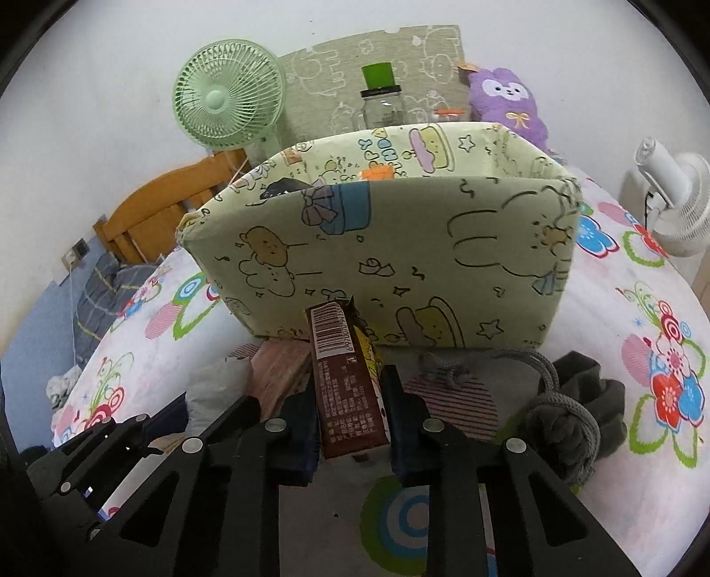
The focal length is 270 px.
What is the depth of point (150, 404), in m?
0.166
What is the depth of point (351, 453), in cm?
7.3
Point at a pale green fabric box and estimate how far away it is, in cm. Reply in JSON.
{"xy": [399, 258], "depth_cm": 10.7}
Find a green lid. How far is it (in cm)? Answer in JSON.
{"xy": [379, 75], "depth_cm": 33.2}
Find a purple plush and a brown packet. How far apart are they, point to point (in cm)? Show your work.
Purple plush: pixel (507, 102), depth ≈ 31.8 cm
Brown packet: pixel (344, 391), depth ≈ 8.8 cm
Gap across the image ≈ 46.4 cm
Depth gap = 31.8 - 8.8 = 23.0 cm
Total distance = √(gap across the image² + depth gap²) = √(46.4² + 23.0²) = 51.8 cm
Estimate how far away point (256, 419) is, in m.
0.125
